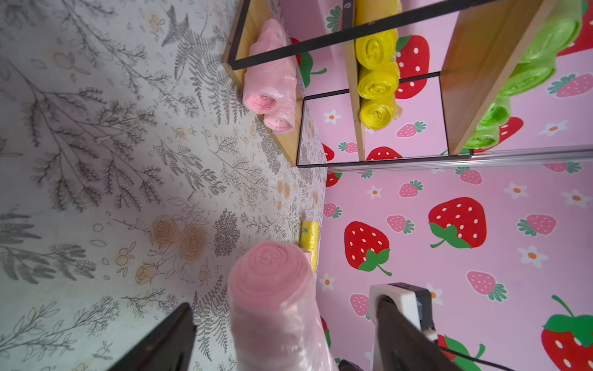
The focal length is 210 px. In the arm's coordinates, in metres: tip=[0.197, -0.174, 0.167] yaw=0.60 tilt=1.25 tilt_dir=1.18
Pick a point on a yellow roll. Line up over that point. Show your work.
Yellow roll: pixel (377, 81)
Going straight down, the gripper lands at: (93, 273)
Gap right in the picture ≈ 0.201 m
Gap up in the picture ≈ 0.203 m
Picture right, in the arm's axes = (cos(yaw), sin(yaw)) = (cos(0.60), sin(0.60)) = (0.825, 0.565)
Picture up, in the arm's axes = (-sin(yaw), cos(yaw)) = (-0.565, 0.825)
Move = gap right · picture right + gap up · picture up = 0.201 · (0.825, 0.565) + 0.203 · (-0.565, 0.825) = (0.051, 0.281) m
New position = tip + move = (0.197, -0.174) + (0.051, 0.281) = (0.248, 0.107) m
Length of the move = √(0.051² + 0.281²) = 0.286 m
Lined up to begin with (within 0.02 m)? 0.286 ≥ 0.02, so no
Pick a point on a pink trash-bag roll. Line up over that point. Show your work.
Pink trash-bag roll: pixel (270, 79)
Going straight down, the gripper lands at: (93, 273)
Gap right in the picture ≈ 0.166 m
Gap up in the picture ≈ 0.220 m
Picture right, in the arm's axes = (cos(yaw), sin(yaw)) = (cos(0.60), sin(0.60)) = (0.825, 0.565)
Picture up, in the arm's axes = (-sin(yaw), cos(yaw)) = (-0.565, 0.825)
Move = gap right · picture right + gap up · picture up = 0.166 · (0.825, 0.565) + 0.220 · (-0.565, 0.825) = (0.013, 0.275) m
New position = tip + move = (0.197, -0.174) + (0.013, 0.275) = (0.210, 0.101) m
Length of the move = √(0.013² + 0.275²) = 0.275 m
Lined up to begin with (within 0.02 m)? 0.275 ≥ 0.02, so no
